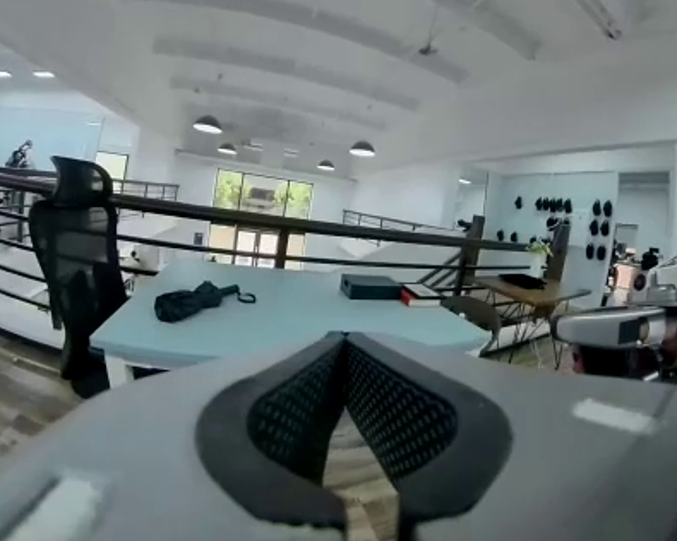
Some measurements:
**Question:** Could you estimate how far the umbrella @ [201, 302] is from the camera?
**Answer:** roughly 0.75 m

**Question:** What's the depth of point [348, 305] in this frame?
**Answer:** roughly 1.05 m

**Question:** Is it point [115, 65] or point [496, 226] that's farther from the camera?
**Answer:** point [496, 226]

**Question:** So how far away from us is point [417, 29] in this picture?
**Answer:** roughly 2.52 m

**Question:** Point [533, 12] or point [156, 16], farther from camera?
**Answer:** point [156, 16]

**Question:** what depth is point [345, 12] at
**Answer:** roughly 2.40 m

**Question:** How far apart are point [348, 305] and the umbrella @ [201, 302] in real space, point to point?
**Answer:** roughly 0.55 m

